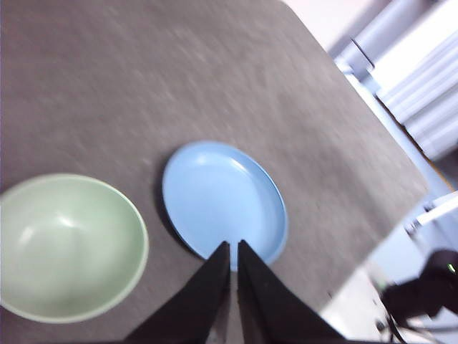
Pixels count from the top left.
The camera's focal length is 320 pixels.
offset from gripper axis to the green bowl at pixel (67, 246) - Left by 0.172 meters / down by 0.118 meters.
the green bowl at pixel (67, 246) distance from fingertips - 0.277 meters.
